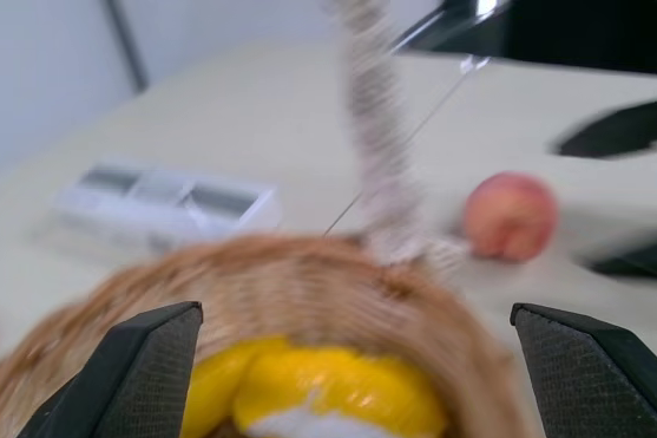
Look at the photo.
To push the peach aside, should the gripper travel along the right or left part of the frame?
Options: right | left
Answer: right
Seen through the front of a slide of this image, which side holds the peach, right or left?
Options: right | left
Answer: right
